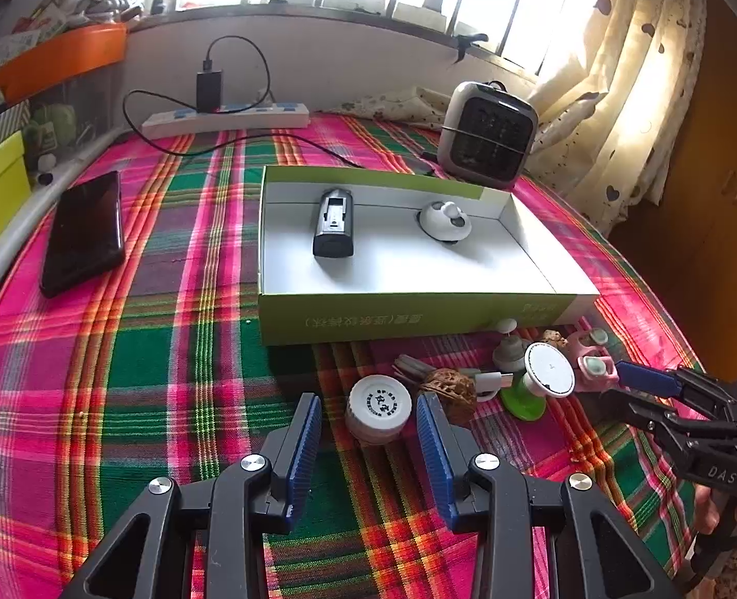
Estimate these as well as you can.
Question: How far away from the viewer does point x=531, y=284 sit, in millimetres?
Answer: 244 mm.

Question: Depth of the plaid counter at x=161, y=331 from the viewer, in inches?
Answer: 5.7 in.

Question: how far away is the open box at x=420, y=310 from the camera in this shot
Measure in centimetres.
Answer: 15.7 cm.

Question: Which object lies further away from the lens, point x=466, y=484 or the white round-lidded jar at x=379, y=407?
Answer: The white round-lidded jar at x=379, y=407.

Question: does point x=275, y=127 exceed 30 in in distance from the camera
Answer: Nope.

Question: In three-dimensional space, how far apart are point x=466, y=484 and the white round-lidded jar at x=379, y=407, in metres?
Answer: 0.059 m.

